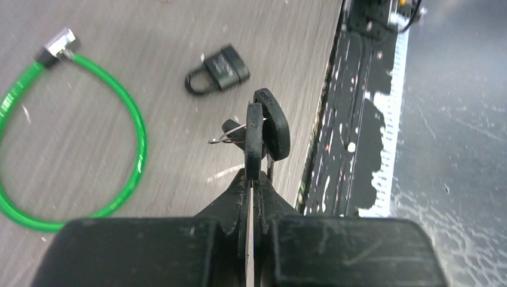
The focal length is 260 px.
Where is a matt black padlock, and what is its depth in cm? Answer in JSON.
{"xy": [226, 69], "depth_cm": 36.2}
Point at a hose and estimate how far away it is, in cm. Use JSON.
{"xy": [34, 223], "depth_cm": 29.3}
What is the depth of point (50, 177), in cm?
31.6
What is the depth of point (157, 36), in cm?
38.4
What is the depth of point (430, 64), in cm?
45.9
